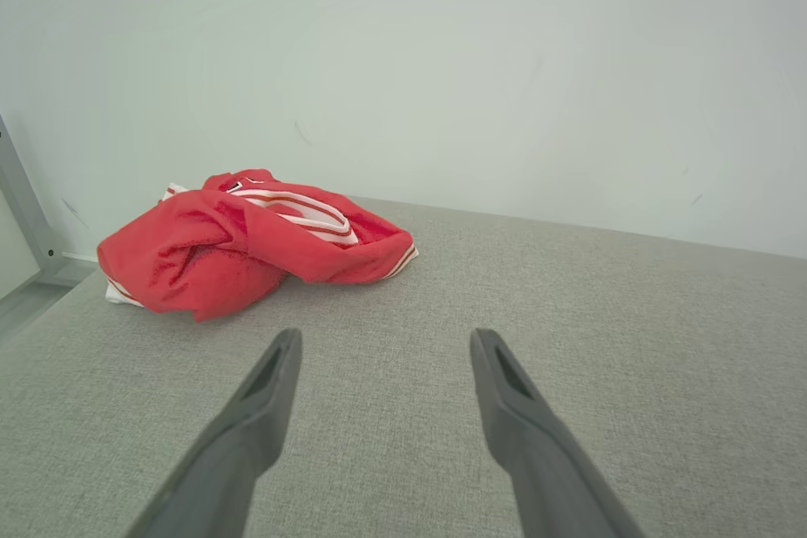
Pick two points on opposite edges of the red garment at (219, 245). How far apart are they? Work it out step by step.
Real span ≈ 17.9 cm
Edge pixels: (104, 272), (367, 211)
Span in the image = √((367 − 104)² + (272 − 211)²) = 270 px
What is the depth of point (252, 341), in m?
0.264
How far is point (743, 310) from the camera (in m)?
0.314
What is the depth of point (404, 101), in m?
0.547
